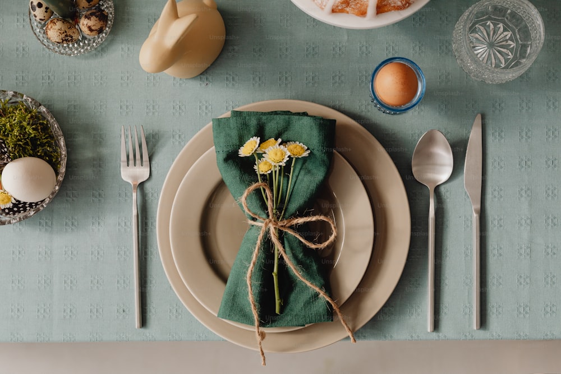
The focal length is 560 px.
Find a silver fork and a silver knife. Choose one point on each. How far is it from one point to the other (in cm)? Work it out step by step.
Silver fork: at (134, 176), depth ≈ 59.7 cm
Silver knife: at (475, 199), depth ≈ 59.2 cm
Offset in the image plane ≈ 36.2 cm
Depth offset = 59.7 − 59.2 = 0.5 cm
Straight-line distance = √(offset in the image plane² + depth offset²) = √(36.2² + 0.5²) = 36.2 cm
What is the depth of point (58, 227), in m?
0.610
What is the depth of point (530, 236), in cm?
60.2
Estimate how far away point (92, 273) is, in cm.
60.8
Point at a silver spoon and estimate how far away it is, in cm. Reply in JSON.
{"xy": [431, 176], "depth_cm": 58.8}
